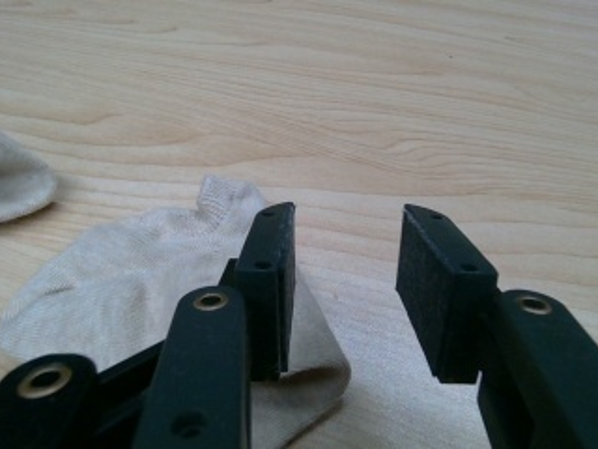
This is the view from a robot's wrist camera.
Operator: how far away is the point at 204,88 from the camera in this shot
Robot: 23.3 cm.
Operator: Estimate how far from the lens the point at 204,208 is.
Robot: 16.6 cm.
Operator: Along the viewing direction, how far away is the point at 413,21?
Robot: 28.9 cm.
